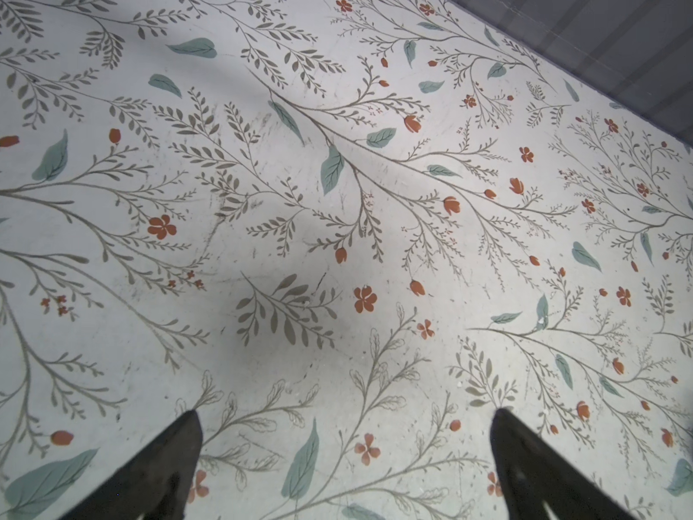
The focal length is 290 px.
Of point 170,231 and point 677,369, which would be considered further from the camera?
point 677,369

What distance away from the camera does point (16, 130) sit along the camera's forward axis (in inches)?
6.45

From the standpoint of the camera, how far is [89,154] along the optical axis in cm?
17.0

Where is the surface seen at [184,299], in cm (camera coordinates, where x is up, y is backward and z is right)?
(-2.0, -16.1, -9.0)

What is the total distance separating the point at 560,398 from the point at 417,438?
114 millimetres

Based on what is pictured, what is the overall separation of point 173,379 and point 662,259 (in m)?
0.416

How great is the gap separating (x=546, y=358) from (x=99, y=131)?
32.9 cm

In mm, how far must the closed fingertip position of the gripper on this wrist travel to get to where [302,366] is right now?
77

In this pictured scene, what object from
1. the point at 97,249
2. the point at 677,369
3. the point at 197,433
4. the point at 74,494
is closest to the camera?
the point at 197,433

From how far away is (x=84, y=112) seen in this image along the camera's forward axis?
0.177m

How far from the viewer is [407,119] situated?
0.247 m

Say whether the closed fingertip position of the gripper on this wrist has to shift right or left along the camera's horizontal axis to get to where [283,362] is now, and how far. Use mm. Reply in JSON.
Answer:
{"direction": "left", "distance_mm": 35}

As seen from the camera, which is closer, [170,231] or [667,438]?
[170,231]

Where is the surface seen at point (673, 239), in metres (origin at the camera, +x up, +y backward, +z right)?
(0.020, -0.294, 0.329)

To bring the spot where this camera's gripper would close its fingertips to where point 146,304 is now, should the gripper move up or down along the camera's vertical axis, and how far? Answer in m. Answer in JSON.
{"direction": "up", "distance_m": 0.028}

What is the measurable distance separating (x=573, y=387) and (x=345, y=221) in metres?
0.198

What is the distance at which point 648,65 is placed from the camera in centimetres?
34.6

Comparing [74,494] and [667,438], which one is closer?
[74,494]

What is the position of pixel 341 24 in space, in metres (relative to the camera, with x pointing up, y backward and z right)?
(0.197, -0.261, -0.004)

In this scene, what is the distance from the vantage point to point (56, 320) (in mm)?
143

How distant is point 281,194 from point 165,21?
6.00 inches

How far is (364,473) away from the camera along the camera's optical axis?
159 mm

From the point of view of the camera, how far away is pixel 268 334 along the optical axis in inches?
6.58

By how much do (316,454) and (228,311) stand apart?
0.284 ft

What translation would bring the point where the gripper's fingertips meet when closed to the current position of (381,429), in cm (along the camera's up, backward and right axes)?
(-4.0, -7.4, 2.2)

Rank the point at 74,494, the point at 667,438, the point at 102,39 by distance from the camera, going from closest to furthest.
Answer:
the point at 74,494
the point at 102,39
the point at 667,438

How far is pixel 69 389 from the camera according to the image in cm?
13.6
